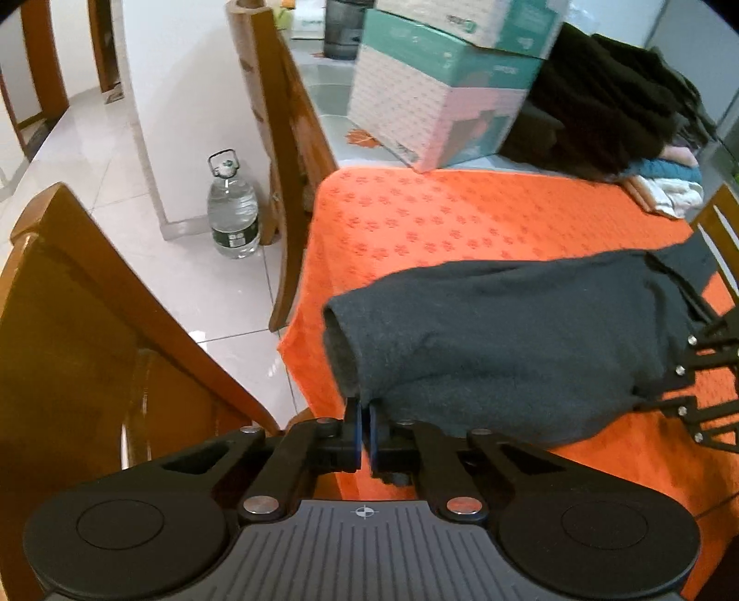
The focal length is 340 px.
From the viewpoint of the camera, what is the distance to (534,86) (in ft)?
1.131

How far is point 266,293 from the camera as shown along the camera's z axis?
1110 millimetres

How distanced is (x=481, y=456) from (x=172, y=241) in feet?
4.427

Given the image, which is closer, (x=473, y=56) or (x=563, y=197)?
(x=473, y=56)

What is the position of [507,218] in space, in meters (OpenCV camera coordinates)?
(0.144, -0.095, 0.321)

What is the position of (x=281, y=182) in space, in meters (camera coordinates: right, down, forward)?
(-0.148, -0.230, 0.567)

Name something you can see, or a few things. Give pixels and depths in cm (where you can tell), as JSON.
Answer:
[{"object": "orange patterned cloth", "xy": [453, 217], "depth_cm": 30.3}, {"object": "dark grey knitted garment", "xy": [499, 342]}, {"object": "water bottle", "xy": [230, 208]}]

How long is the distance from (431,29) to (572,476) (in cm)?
31.5

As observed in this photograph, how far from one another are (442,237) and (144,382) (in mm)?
250

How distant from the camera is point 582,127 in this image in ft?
1.048

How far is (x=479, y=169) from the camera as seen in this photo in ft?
1.185

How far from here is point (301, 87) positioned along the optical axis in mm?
411

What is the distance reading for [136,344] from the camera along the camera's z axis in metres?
0.164

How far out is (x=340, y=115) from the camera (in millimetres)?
367

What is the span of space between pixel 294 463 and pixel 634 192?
66.6 centimetres

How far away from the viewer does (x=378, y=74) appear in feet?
0.948

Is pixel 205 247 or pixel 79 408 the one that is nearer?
pixel 79 408

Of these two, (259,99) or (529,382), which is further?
(259,99)
